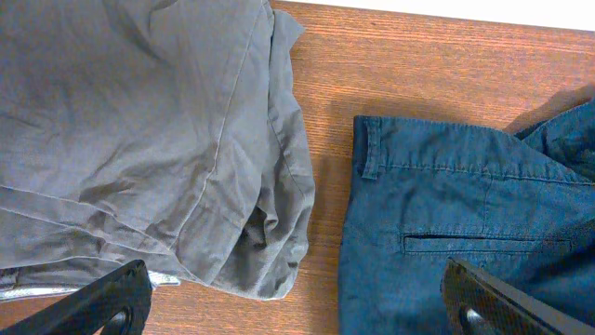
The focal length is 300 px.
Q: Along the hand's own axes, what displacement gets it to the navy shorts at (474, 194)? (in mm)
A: Move 141 mm to the right, 51 mm down and 135 mm forward.
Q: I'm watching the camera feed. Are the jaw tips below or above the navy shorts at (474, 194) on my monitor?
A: In the image, the jaw tips are below the navy shorts at (474, 194).
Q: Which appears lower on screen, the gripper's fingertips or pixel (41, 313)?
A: Pixel (41, 313) is lower in the image.
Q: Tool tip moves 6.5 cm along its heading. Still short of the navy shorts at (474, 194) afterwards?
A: yes
